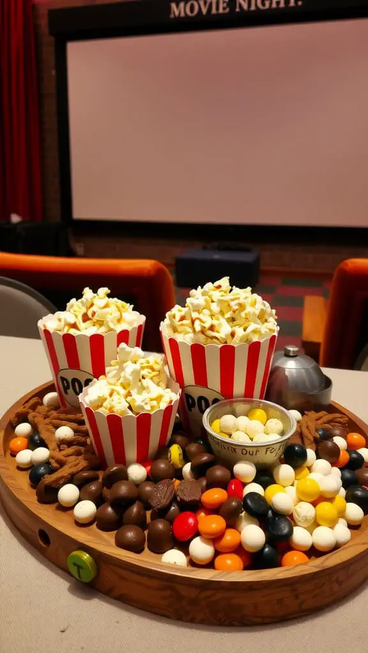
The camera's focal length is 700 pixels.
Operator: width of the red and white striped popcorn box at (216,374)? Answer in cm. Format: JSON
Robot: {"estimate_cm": 9}
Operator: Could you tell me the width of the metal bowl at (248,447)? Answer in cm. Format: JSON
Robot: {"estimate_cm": 7}
